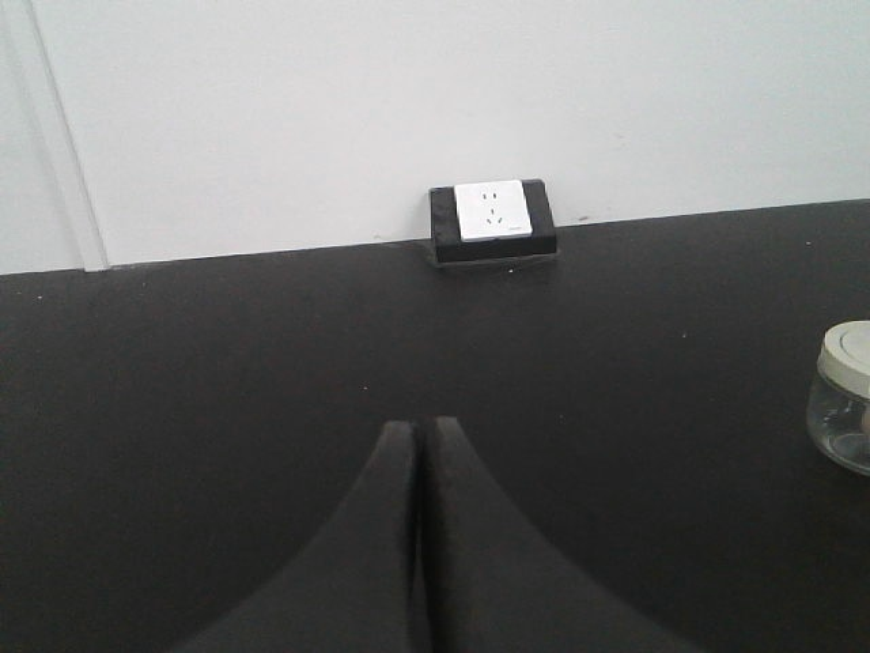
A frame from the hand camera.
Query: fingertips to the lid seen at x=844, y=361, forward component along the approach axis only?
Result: approximately 26.3 centimeters
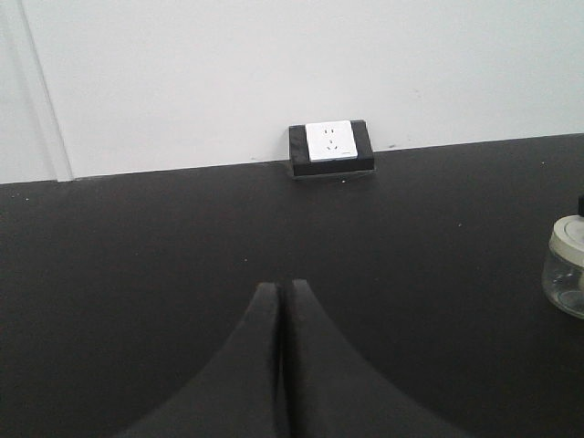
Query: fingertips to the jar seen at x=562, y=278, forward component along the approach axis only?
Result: approximately 26.2 centimeters
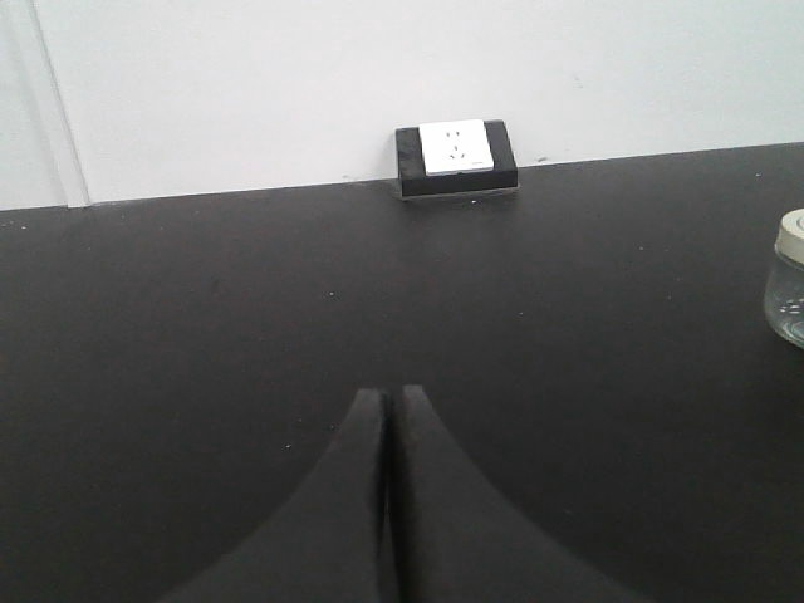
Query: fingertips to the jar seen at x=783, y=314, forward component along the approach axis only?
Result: approximately 26.9 centimeters
